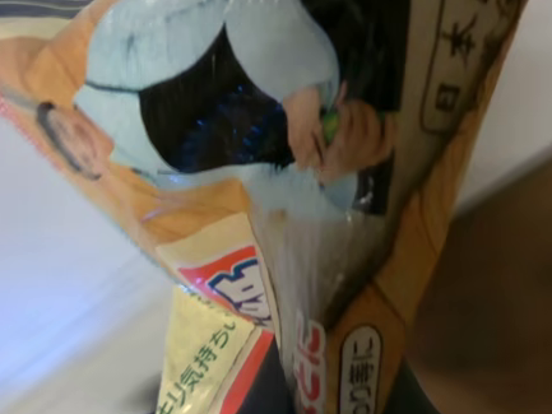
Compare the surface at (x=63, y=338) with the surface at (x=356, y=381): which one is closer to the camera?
surface at (x=356, y=381)
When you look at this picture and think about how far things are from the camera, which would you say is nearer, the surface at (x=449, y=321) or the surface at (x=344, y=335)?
surface at (x=344, y=335)
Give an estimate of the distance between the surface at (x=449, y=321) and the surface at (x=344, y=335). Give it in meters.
0.249
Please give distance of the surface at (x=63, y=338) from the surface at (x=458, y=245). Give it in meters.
0.293
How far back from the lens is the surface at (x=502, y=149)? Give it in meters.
0.285
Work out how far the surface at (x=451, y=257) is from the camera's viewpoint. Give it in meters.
0.301
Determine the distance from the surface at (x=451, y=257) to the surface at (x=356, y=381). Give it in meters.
0.263
